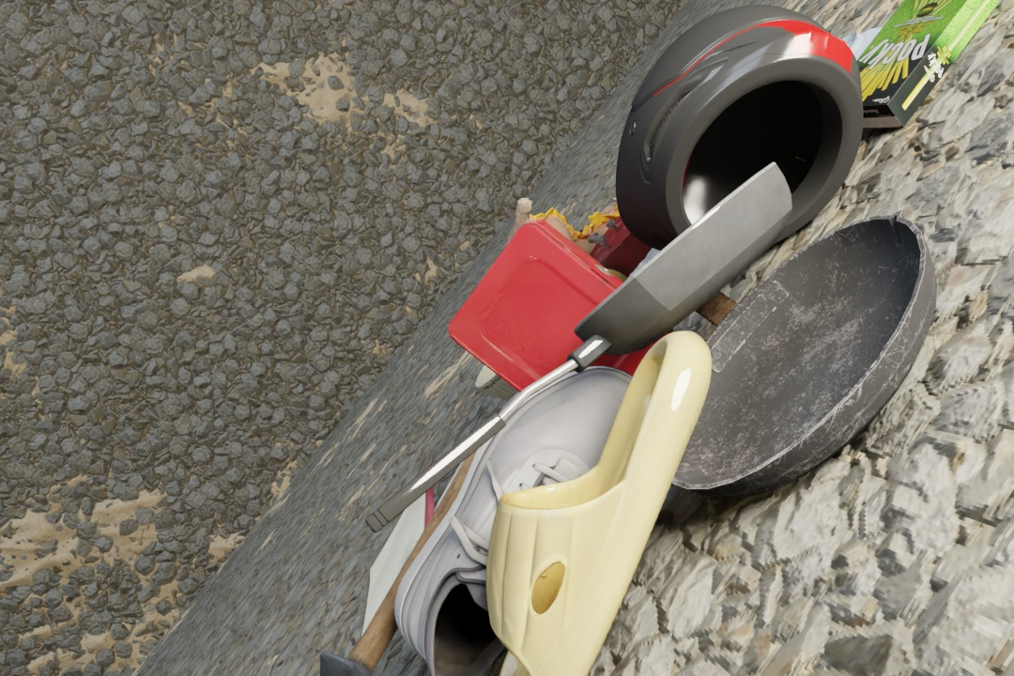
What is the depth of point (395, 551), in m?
0.928
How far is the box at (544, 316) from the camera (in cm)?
73.4
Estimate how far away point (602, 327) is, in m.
0.542
